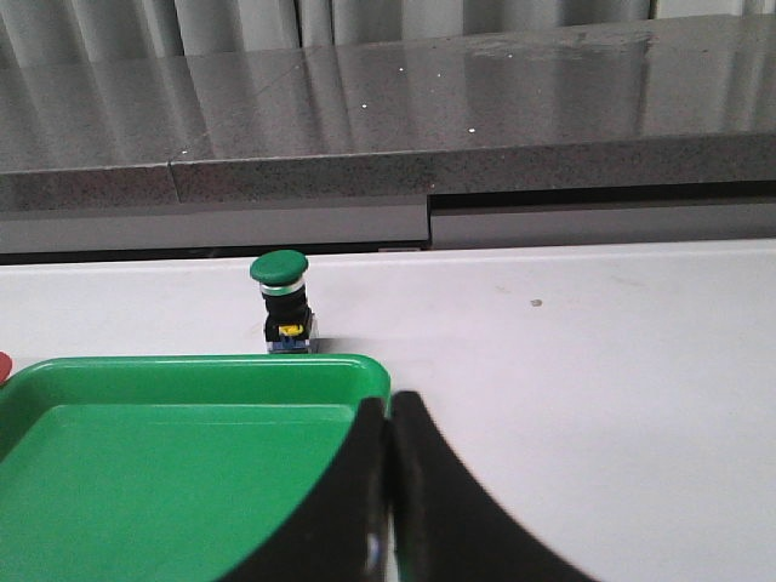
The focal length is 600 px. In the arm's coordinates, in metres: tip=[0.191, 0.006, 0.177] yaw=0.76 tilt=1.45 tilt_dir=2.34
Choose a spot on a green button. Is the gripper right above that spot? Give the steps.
Green button: pixel (279, 267)
Going straight down, the gripper lands: below the image
Error right in the image ≈ -0.079 m
Error up in the image ≈ 0.259 m
Image right, in the arm's axes = (cos(yaw), sin(yaw)) = (cos(0.76), sin(0.76)) = (0.725, 0.689)
Image up, in the arm's axes = (-sin(yaw), cos(yaw)) = (-0.689, 0.725)
Move = error right * image right + error up * image up = -0.079 * (0.725, 0.689) + 0.259 * (-0.689, 0.725) = (-0.236, 0.133) m
Target = tip + move = (0.191, 0.006) + (-0.236, 0.133) = (-0.045, 0.139) m
Length of the move = sqrt((-0.236)^2 + 0.133^2) = 0.271 m
Lined up (within 0.02 m)? 0.271 >= 0.02, so no
